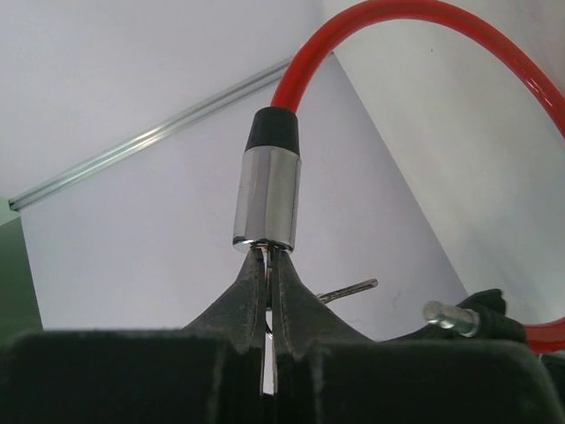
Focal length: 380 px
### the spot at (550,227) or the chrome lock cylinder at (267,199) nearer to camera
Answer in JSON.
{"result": "chrome lock cylinder at (267,199)"}

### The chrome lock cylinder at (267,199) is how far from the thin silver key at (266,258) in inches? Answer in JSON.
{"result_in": 0.9}

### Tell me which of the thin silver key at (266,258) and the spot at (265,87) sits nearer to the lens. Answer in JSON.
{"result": "thin silver key at (266,258)"}

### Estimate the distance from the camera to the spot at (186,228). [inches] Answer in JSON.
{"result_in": 36.4}

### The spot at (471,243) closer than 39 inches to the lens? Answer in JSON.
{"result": true}

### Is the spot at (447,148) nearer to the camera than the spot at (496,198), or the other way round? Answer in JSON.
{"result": "spot at (496,198)"}

